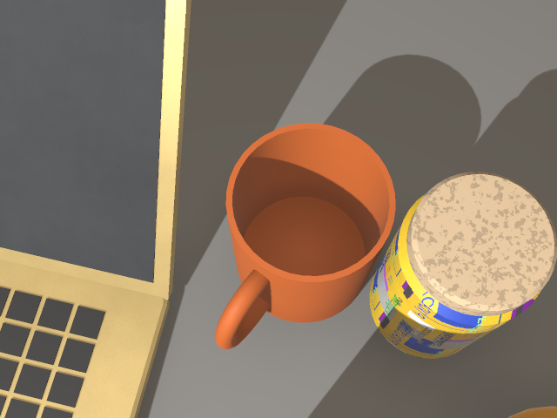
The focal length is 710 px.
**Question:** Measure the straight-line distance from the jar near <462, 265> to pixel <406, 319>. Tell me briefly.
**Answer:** Approximately 0.063 metres.

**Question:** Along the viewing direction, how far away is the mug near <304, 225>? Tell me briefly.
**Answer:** Looks like 0.435 metres.

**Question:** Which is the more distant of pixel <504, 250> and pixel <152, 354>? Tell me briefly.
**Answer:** Farther: pixel <152, 354>

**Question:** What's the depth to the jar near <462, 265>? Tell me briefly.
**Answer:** About 0.299 metres from the camera.

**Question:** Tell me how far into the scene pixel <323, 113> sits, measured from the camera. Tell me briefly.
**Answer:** The depth is 0.466 metres.

